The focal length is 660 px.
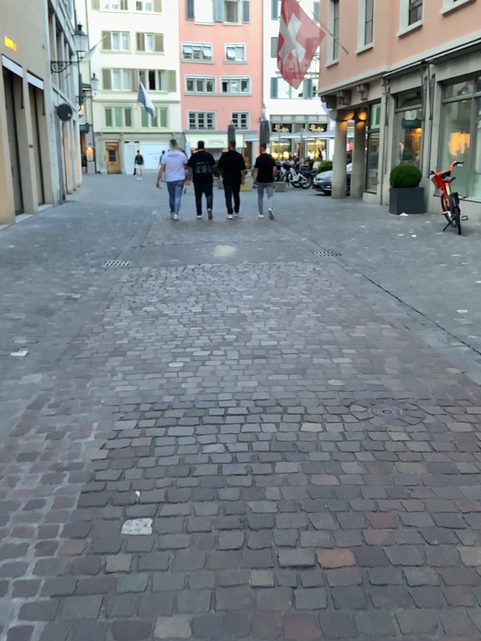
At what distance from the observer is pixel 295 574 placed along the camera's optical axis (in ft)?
6.85

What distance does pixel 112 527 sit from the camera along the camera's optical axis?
7.80ft

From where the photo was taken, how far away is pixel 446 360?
433 cm

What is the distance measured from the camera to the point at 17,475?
2811mm

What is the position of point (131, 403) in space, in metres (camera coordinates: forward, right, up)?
(3.61, -0.59, -0.45)

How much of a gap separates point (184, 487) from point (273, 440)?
1.93ft

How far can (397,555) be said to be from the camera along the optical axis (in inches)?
86.4

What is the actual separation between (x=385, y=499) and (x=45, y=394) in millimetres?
2096

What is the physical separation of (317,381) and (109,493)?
165 centimetres

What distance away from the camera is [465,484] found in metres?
2.67

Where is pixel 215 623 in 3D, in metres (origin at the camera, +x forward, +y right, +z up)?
(1.87, -0.07, -0.84)

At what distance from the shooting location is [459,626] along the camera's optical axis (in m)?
1.86

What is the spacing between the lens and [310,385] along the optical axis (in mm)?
3879

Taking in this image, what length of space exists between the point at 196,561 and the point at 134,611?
290 mm

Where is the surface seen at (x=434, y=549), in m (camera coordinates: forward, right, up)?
(2.23, 0.64, -0.76)

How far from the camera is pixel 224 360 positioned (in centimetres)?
436
